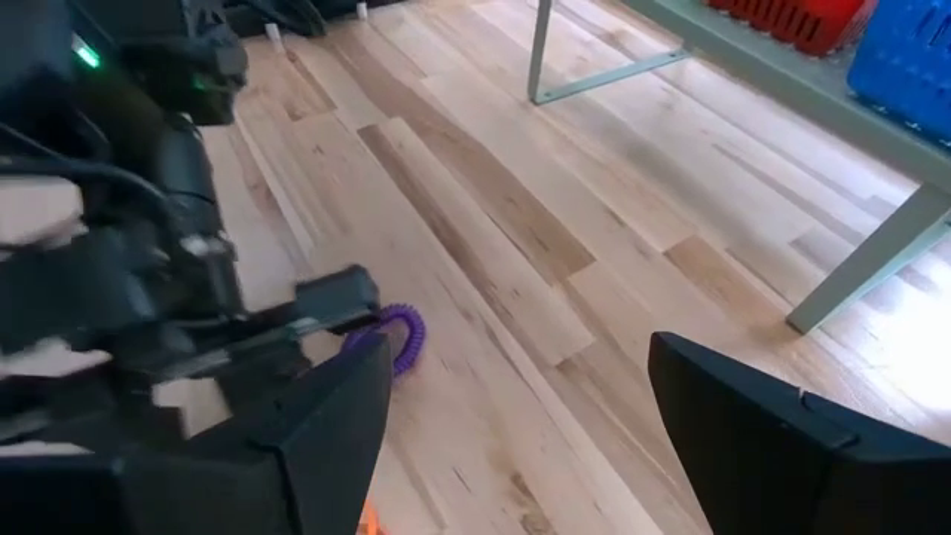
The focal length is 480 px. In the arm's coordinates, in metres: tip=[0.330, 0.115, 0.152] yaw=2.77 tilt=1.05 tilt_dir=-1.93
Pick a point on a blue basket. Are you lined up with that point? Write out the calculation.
Blue basket: pixel (899, 75)
Going straight down, the gripper lands at: (514, 514)
Gap right in the picture ≈ 0.173 m
Gap up in the picture ≈ 0.145 m
Picture right, in the arm's axes = (cos(yaw), sin(yaw)) = (cos(2.77), sin(2.77)) = (-0.932, 0.363)
Picture up, in the arm's axes = (-sin(yaw), cos(yaw)) = (-0.363, -0.932)
Move = gap right × picture right + gap up × picture up = 0.173 × (-0.932, 0.363) + 0.145 × (-0.363, -0.932) = (-0.214, -0.072) m
Goal = tip + move = (0.330, 0.115) + (-0.214, -0.072) = (0.116, 0.043) m
Distance to move = √((-0.214)² + (-0.072)²) = 0.226 m
Lined up (within 0.02 m)? 0.226 ≥ 0.02, so no
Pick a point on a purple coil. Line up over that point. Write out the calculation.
Purple coil: pixel (397, 312)
Going straight down, the gripper lands at: (514, 514)
Gap right in the picture ≈ -0.070 m
Gap up in the picture ≈ 0.113 m
Picture right, in the arm's axes = (cos(yaw), sin(yaw)) = (cos(2.77), sin(2.77)) = (-0.932, 0.363)
Picture up, in the arm's axes = (-sin(yaw), cos(yaw)) = (-0.363, -0.932)
Move = gap right × picture right + gap up × picture up = -0.070 × (-0.932, 0.363) + 0.113 × (-0.363, -0.932) = (0.024, -0.131) m
Goal = tip + move = (0.330, 0.115) + (0.024, -0.131) = (0.354, -0.016) m
Distance to move = √(0.024² + (-0.131)²) = 0.133 m
Lined up to begin with (within 0.02 m)? 0.133 ≥ 0.02, so no
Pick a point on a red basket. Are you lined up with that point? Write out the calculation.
Red basket: pixel (820, 24)
Going straight down, the gripper lands at: (514, 514)
Gap right in the picture ≈ 0.165 m
Gap up in the picture ≈ 0.202 m
Picture right, in the arm's axes = (cos(yaw), sin(yaw)) = (cos(2.77), sin(2.77)) = (-0.932, 0.363)
Picture up, in the arm's axes = (-sin(yaw), cos(yaw)) = (-0.363, -0.932)
Move = gap right × picture right + gap up × picture up = 0.165 × (-0.932, 0.363) + 0.202 × (-0.363, -0.932) = (-0.227, -0.128) m
Goal = tip + move = (0.330, 0.115) + (-0.227, -0.128) = (0.103, -0.013) m
Distance to move = √((-0.227)² + (-0.128)²) = 0.261 m
Lined up (within 0.02 m)? 0.261 ≥ 0.02, so no
